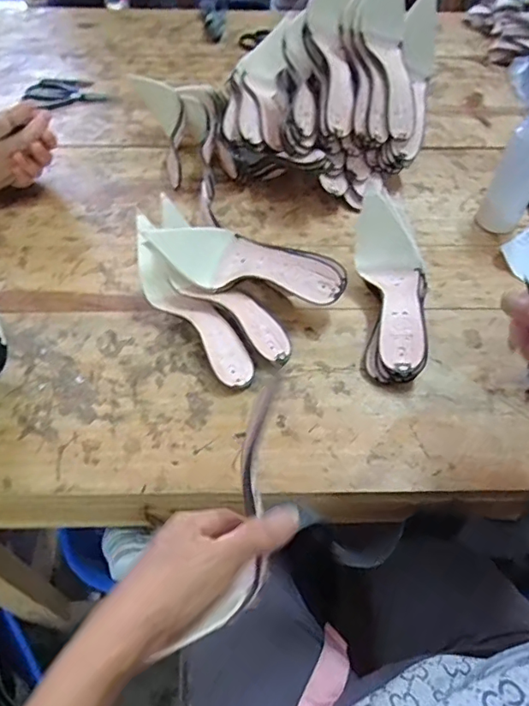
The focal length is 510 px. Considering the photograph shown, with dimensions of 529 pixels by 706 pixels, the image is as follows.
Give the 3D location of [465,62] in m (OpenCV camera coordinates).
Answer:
(0.417, -0.603, 1.055)

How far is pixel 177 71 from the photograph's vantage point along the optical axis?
39.66 inches

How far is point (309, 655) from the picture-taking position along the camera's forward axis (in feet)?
1.627

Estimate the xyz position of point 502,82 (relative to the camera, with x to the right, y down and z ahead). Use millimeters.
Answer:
(465, -527, 991)

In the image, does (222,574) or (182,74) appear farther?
(182,74)

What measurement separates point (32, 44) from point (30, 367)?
0.855 m

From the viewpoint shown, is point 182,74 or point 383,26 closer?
point 383,26

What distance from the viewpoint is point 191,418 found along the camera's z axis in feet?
1.740

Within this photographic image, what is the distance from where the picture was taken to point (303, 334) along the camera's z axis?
599 millimetres

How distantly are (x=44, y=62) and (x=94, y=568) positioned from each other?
97.7 centimetres

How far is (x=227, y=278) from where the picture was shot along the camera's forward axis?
0.622 meters

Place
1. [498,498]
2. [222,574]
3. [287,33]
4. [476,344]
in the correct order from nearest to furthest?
1. [222,574]
2. [498,498]
3. [476,344]
4. [287,33]

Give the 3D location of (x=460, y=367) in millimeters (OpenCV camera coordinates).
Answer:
(223, 16, 578)

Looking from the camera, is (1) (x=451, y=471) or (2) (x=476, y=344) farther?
(2) (x=476, y=344)

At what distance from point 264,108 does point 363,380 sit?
0.456 metres

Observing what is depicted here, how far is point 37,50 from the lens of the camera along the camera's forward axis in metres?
1.043

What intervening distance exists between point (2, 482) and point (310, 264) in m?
0.389

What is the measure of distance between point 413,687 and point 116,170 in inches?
29.71

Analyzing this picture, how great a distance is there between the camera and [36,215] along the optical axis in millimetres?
724

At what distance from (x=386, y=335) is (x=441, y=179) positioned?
381 mm

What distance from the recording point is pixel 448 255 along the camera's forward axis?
0.688m

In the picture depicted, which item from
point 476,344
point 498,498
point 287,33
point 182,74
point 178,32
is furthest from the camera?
point 178,32

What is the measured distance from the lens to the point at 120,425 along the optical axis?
1.722ft
